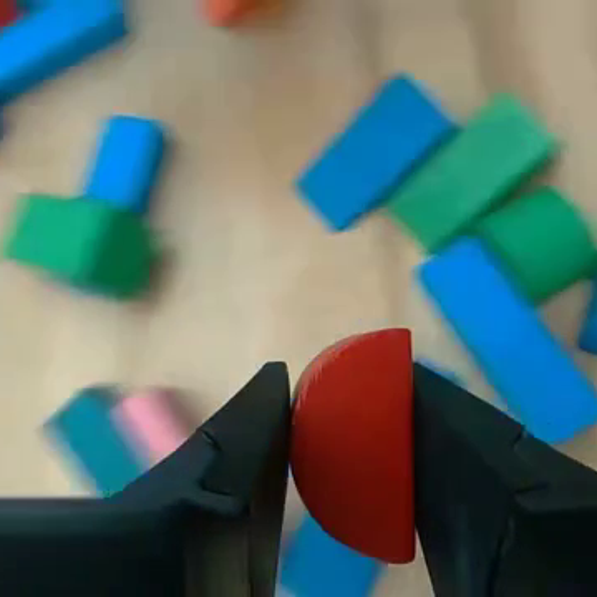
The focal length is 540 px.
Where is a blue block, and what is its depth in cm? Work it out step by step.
Position in the image: (538, 380)
Opposite edges: (440, 253), (578, 432)
Apparent span = √((578 - 440)² + (432 - 253)²) = 226 px
Physical span ≈ 7.4 cm
Distance from the camera = focal length × physical span / apparent span = 540 × 7.4 / 226 = 17.7 cm
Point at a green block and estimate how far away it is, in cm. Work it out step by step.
Position in the image: (504, 146)
Opposite edges: (409, 231), (532, 118)
Apparent span = √((532 - 409)² + (231 - 118)²) = 167 px
Physical span ≈ 5.8 cm
Distance from the camera = focal length × physical span / apparent span = 540 × 5.8 / 167 = 18.8 cm
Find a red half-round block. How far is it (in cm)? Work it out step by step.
Position in the image: (350, 445)
Opposite edges: (350, 337), (353, 548)
Apparent span = √((353 - 350)² + (548 - 337)²) = 211 px
Physical span ≈ 3.4 cm
Distance from the camera = focal length × physical span / apparent span = 540 × 3.4 / 211 = 8.7 cm
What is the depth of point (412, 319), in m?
0.20
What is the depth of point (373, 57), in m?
0.23
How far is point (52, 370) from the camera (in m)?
0.22
